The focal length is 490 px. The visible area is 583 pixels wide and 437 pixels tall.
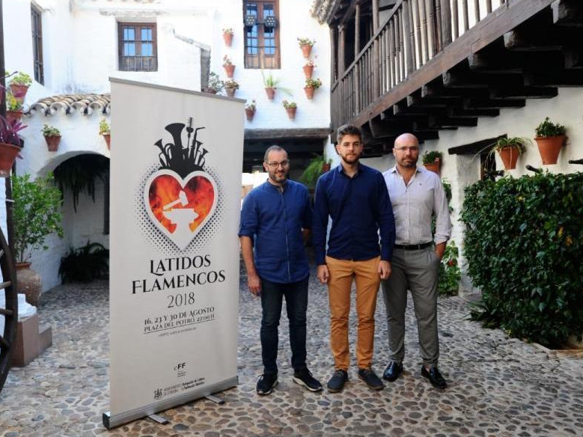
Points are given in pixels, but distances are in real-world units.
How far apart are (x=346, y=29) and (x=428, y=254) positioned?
7.77 metres

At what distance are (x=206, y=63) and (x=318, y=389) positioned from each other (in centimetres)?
718

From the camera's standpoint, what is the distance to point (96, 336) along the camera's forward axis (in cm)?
544

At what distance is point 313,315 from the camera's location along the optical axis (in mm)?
6421

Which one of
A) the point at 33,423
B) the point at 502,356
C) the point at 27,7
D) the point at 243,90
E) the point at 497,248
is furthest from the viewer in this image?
the point at 243,90

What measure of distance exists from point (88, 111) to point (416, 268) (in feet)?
21.6

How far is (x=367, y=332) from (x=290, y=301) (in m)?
0.66

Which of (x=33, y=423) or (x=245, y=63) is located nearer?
(x=33, y=423)

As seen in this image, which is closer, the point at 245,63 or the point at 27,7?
the point at 27,7

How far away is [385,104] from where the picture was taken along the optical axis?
6.40m

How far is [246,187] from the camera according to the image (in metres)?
19.9

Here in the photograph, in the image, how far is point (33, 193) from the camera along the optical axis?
19.9 feet

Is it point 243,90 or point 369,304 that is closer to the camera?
point 369,304

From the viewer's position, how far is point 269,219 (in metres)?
3.59

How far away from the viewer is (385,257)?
3.64 meters

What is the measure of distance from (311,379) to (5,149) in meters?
3.06

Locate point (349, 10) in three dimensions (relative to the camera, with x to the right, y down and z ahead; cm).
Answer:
(108, -395, 947)

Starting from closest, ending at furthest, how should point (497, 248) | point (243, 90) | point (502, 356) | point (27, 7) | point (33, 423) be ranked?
1. point (33, 423)
2. point (502, 356)
3. point (497, 248)
4. point (27, 7)
5. point (243, 90)

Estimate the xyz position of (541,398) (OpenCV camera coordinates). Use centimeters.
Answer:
(179, 130, 367)

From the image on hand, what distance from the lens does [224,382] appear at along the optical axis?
3.75 meters

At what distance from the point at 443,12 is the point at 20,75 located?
6520 millimetres

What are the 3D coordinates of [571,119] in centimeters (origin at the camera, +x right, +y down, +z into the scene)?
(259, -92, 479)

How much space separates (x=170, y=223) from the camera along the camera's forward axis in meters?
3.32
